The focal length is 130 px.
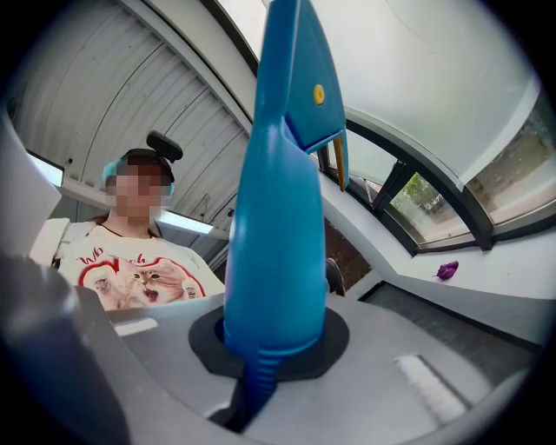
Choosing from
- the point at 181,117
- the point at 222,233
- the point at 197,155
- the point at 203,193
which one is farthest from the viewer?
the point at 222,233

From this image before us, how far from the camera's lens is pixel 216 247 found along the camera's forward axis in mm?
2981

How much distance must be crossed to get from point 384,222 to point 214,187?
2378 millimetres

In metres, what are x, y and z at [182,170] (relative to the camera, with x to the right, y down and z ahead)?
(-1.241, -0.625, 1.476)

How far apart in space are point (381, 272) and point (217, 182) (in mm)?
2883

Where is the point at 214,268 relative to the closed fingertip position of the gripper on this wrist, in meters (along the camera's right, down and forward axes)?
(-1.577, 1.247, 2.933)

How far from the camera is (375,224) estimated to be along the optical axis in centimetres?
123.4

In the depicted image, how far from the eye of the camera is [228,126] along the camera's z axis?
1.469m

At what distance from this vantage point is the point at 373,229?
123.2cm

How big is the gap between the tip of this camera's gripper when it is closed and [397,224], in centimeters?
163.5

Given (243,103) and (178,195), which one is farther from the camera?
(178,195)

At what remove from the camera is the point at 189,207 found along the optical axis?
1.913 meters

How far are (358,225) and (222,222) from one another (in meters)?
2.477

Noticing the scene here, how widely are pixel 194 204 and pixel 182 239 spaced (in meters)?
0.868

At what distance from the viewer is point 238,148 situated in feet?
5.849

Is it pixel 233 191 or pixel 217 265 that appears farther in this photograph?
pixel 217 265

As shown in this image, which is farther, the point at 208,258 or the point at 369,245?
the point at 208,258

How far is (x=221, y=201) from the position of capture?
2.285 m

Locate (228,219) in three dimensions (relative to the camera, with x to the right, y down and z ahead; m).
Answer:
(-1.030, 0.034, 2.752)

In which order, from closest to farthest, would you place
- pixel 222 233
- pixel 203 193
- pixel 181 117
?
pixel 181 117 → pixel 203 193 → pixel 222 233

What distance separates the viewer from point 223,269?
120.81 inches

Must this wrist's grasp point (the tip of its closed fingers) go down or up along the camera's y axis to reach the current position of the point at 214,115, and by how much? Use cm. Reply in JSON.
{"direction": "up", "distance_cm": 128.3}

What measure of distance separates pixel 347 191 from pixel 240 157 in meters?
1.625

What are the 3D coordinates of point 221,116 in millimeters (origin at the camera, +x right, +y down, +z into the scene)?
(-671, -1256, 1314)

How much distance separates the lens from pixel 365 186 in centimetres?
132.4

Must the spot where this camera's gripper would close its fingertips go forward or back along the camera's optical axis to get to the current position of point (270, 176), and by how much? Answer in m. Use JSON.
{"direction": "back", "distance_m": 0.051}

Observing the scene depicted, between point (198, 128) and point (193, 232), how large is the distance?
148.4cm
